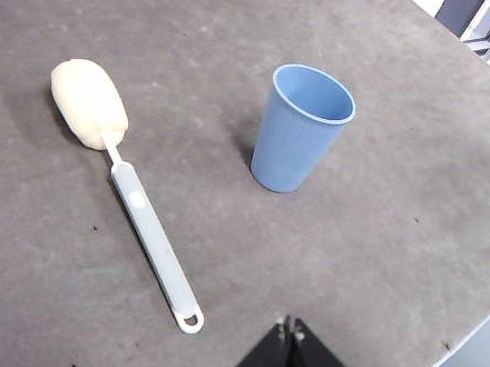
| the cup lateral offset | Right by 0.016 meters |
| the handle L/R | Left |
